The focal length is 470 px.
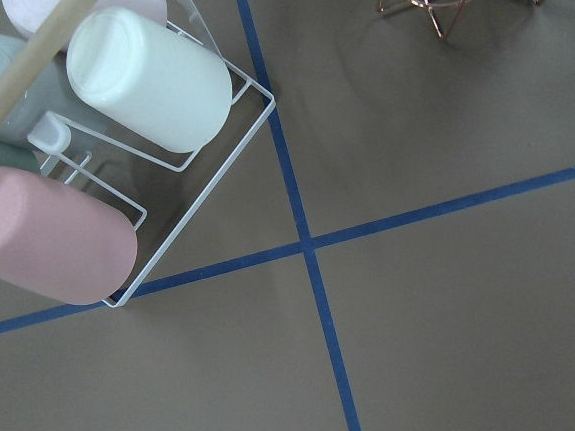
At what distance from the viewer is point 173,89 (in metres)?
0.286

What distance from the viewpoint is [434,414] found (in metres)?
0.375

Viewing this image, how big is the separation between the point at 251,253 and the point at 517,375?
9.54 inches

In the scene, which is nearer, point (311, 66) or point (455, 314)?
point (455, 314)

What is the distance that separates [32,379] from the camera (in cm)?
40.9

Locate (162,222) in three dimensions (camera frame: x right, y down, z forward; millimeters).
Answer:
(-110, 6, 414)

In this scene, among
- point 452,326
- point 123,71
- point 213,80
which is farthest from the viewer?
point 452,326

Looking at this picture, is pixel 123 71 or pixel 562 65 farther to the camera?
pixel 562 65

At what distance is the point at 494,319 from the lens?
37.9 centimetres

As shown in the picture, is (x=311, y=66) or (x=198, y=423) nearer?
(x=198, y=423)

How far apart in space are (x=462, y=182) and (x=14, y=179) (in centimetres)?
32.9

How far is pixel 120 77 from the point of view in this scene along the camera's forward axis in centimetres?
26.5

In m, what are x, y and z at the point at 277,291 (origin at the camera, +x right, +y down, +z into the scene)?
(-0.009, 0.065, 0.399)

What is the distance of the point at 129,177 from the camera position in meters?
0.421

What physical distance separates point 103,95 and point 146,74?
0.088 feet

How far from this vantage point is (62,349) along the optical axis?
1.343 feet

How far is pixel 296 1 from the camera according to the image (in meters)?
0.427

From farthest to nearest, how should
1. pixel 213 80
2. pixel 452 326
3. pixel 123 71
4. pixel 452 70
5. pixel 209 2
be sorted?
pixel 209 2, pixel 452 70, pixel 452 326, pixel 213 80, pixel 123 71

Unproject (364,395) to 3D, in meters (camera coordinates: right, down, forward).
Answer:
(0.064, 0.150, 0.382)

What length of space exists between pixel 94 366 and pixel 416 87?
372mm

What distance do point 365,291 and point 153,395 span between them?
0.202 meters

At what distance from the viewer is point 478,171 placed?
0.395 meters

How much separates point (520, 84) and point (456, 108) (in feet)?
0.193
